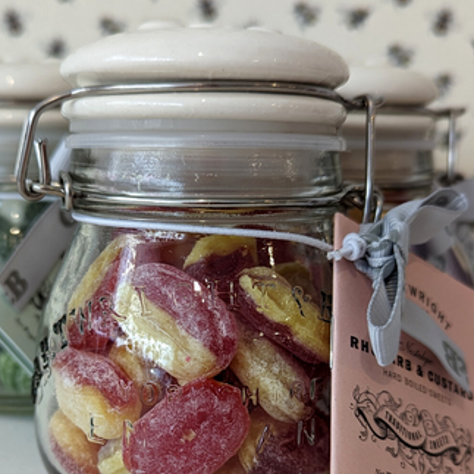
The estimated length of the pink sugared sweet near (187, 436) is 28 millimetres.
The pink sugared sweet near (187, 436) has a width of 19 millimetres.
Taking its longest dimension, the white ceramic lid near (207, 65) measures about 59 millimetres.
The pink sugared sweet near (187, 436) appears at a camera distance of 234 millimetres.
